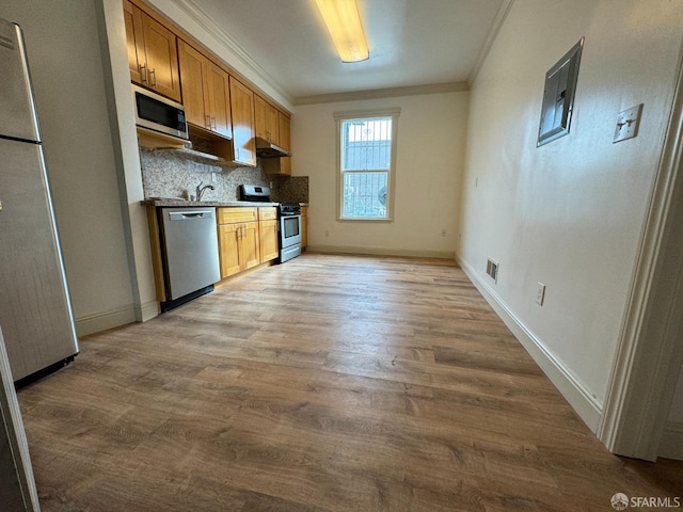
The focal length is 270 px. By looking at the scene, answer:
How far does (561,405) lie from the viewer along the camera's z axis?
47.0 inches

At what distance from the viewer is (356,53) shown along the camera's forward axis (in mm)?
3168

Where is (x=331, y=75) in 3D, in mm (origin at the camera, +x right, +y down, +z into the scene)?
(-145, -2580, 3795)

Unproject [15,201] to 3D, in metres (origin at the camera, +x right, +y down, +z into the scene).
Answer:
(-1.54, -0.26, 1.25)

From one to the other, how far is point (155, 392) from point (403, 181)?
4.22 m

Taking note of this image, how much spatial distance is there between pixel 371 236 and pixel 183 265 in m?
3.17

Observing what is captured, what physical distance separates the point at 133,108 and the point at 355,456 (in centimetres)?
259

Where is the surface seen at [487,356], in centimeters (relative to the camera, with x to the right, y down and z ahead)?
(86, 60, 158)

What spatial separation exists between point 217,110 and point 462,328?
3323 millimetres

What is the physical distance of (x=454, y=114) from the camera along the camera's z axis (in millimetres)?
4117

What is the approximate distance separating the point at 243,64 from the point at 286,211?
6.33 feet

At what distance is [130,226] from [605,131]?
2.79 m

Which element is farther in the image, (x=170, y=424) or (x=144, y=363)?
(x=144, y=363)

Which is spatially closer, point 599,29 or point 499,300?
point 599,29

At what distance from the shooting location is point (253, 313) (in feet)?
7.19

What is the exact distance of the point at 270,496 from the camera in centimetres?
81

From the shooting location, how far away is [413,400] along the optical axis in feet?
4.01

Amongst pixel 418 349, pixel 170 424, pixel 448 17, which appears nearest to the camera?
pixel 170 424

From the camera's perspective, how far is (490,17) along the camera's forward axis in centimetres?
258

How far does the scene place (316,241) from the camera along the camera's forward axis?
507 cm

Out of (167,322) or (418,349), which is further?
(167,322)

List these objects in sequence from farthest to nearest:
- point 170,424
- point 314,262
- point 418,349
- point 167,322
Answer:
point 314,262 > point 167,322 > point 418,349 > point 170,424

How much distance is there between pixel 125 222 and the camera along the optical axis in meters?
1.96
